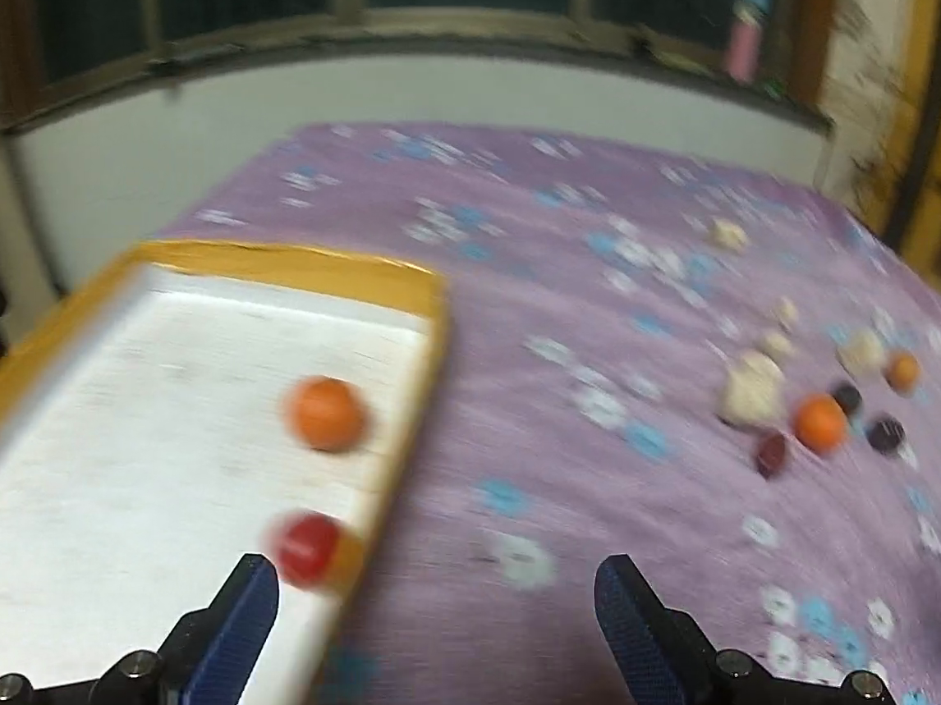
[INFO] object width the orange seen at <325, 413> (cm): 3.3
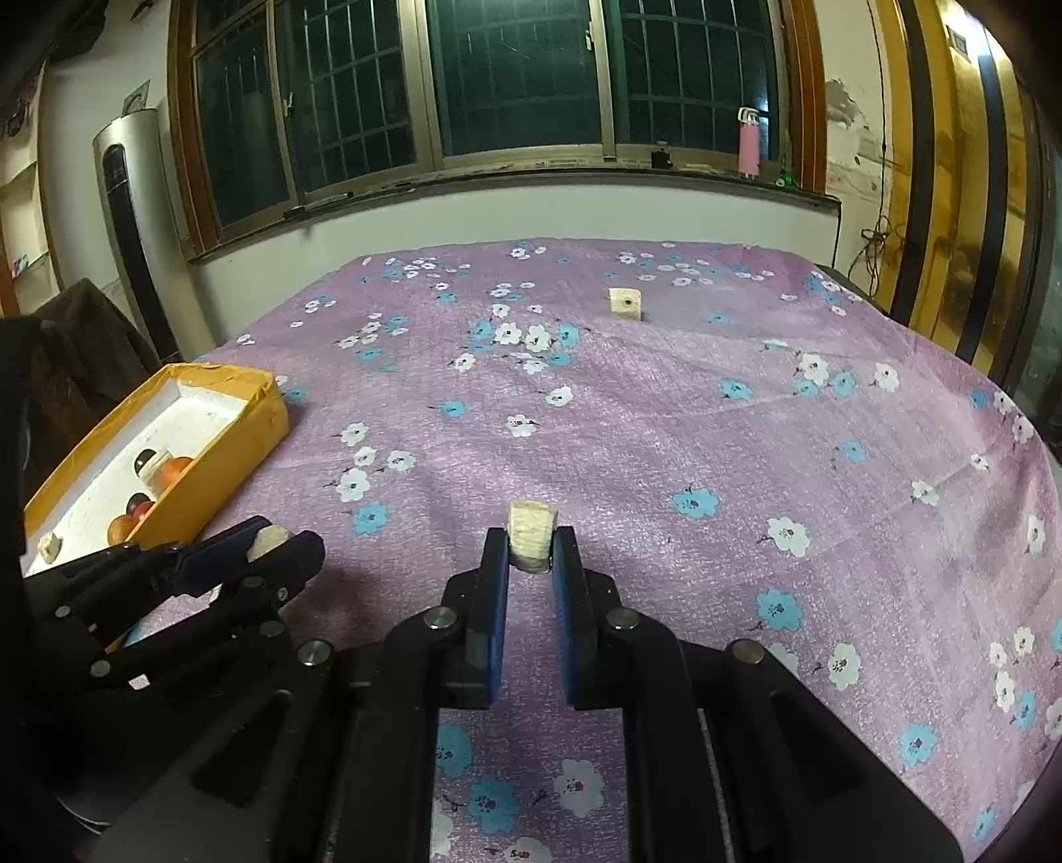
[INFO] object width the small beige chunk seen at <532, 520> (cm): 1.2
